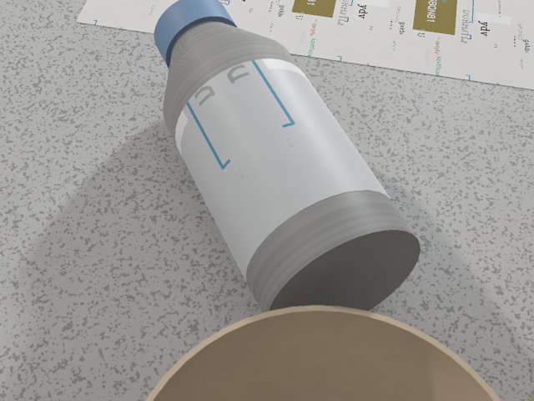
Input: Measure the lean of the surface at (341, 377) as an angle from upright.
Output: Roughly 25 deg.
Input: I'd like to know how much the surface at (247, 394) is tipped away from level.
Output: Roughly 65 deg.
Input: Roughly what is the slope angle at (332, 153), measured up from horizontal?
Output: Roughly 21 deg.
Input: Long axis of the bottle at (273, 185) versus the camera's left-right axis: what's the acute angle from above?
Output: Roughly 65 deg.
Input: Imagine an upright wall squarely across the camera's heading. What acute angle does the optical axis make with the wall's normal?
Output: Roughly 53 deg.
